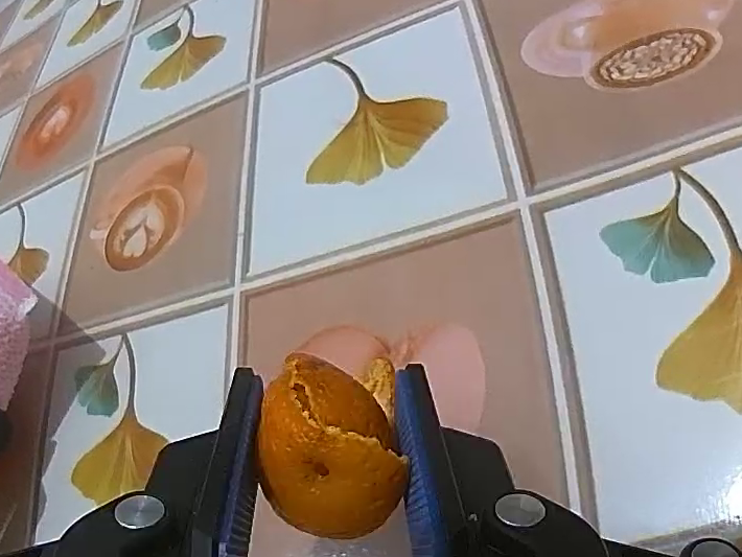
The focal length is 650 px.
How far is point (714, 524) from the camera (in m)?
0.112
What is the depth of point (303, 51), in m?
0.263
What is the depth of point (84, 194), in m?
0.294
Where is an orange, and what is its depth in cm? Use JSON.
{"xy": [333, 478], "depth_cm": 9.2}
